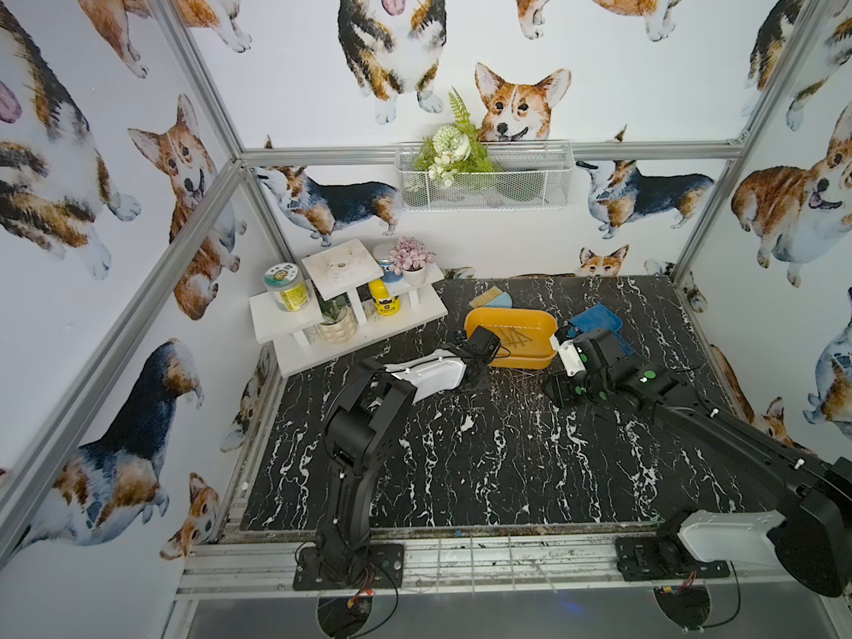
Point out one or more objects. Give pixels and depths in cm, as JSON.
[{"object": "yellow bottle with blue cap", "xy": [387, 305], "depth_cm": 109.6}, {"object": "white tiered display shelf", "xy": [359, 306], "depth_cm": 105.8}, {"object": "small green plant woven pot", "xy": [338, 324], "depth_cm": 102.8}, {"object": "pink flowers in white pot", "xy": [409, 259], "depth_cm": 93.1}, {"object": "artificial green white flower bouquet", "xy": [454, 147], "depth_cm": 79.2}]
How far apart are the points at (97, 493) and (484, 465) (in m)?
0.650
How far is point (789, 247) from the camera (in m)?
0.848
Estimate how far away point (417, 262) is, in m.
0.939
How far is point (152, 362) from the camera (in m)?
0.673
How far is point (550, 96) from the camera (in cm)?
87.6
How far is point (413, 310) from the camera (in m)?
1.152
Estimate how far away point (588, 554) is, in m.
0.772
